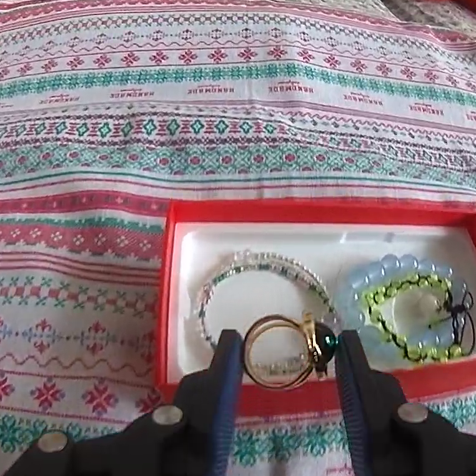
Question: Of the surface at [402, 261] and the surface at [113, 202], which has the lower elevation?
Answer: The surface at [113, 202]

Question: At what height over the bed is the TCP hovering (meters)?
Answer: 0.060 meters

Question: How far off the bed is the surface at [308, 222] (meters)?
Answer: 0.032 meters

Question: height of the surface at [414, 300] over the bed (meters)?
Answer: 0.032 meters

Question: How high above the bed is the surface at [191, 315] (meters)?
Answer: 0.027 meters

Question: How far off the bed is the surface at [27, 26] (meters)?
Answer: 0.015 meters

